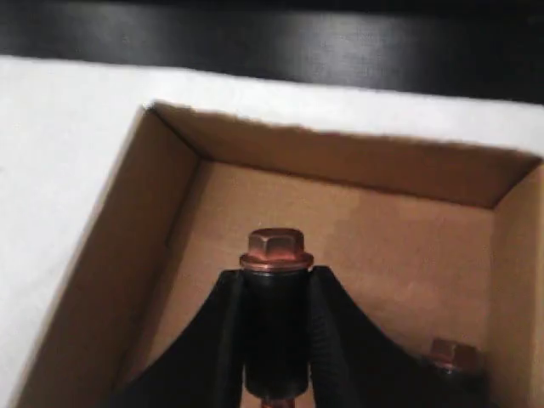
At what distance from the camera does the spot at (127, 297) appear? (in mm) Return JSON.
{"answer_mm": 197}
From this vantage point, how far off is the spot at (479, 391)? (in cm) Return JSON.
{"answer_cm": 16.3}
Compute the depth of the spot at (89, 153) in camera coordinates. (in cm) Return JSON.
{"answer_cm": 25.8}
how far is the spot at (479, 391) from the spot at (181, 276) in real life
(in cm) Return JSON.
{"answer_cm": 13.7}
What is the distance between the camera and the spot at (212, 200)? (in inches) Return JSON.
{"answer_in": 8.7}
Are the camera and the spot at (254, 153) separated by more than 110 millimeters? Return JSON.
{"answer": true}
